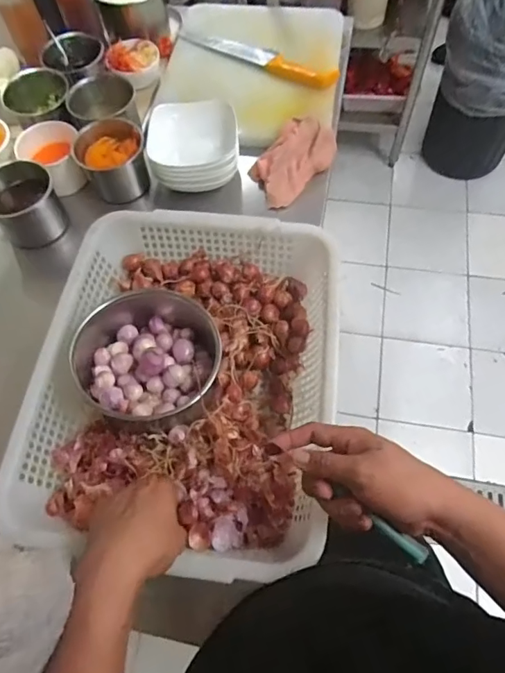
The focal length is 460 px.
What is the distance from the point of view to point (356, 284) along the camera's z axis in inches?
65.61

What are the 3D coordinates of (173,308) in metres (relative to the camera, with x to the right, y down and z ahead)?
(-0.110, -0.039, 0.646)

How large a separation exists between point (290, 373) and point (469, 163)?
5.223ft

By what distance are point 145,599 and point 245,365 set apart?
0.327 metres

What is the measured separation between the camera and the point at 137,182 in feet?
2.669

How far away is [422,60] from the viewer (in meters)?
1.446

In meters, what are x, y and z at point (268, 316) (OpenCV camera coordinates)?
(0.023, -0.028, 0.651)

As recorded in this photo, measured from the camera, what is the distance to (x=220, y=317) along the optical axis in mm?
649

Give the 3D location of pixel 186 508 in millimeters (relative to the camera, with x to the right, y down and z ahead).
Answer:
(-72, 187, 502)

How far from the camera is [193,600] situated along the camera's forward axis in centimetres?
60.1

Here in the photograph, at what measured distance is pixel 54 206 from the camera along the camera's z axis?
755mm

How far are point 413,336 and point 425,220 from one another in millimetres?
552

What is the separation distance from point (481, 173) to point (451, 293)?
0.545 m

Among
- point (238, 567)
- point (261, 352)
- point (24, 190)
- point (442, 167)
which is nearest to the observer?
point (238, 567)

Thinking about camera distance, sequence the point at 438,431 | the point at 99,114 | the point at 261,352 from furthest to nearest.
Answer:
the point at 438,431 > the point at 99,114 > the point at 261,352

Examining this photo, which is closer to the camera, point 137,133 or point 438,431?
point 137,133

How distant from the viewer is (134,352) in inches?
23.40

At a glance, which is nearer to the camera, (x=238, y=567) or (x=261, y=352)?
(x=238, y=567)

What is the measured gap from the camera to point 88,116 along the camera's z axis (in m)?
0.839

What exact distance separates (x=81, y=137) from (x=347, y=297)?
3.658 ft

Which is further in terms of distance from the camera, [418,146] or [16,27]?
[418,146]

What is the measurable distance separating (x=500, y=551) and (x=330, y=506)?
13.3 centimetres

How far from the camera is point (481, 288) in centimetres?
163.7
